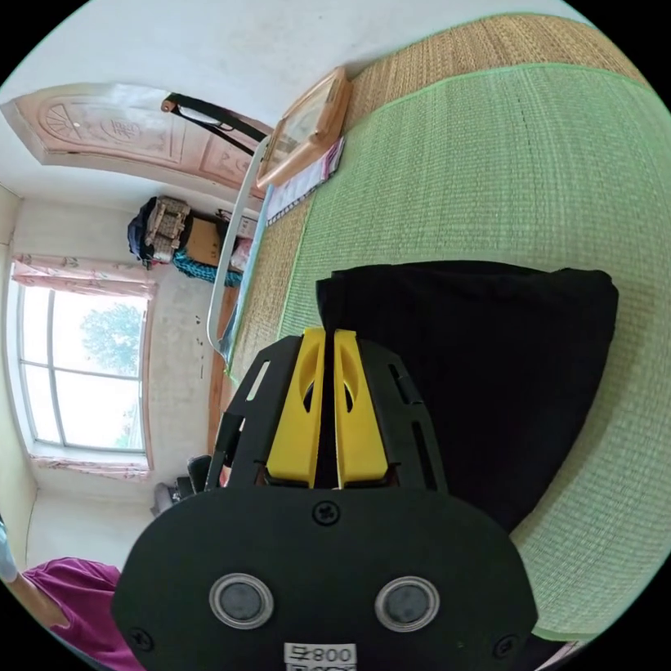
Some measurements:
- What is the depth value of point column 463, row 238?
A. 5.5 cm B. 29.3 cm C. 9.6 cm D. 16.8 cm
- B. 29.3 cm
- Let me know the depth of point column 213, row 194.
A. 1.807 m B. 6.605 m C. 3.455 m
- A. 1.807 m
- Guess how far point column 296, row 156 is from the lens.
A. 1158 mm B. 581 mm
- B. 581 mm
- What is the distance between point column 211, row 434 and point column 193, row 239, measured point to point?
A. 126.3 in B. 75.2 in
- A. 126.3 in
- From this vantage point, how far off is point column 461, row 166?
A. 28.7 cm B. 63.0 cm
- A. 28.7 cm
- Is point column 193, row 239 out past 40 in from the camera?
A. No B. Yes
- B. Yes
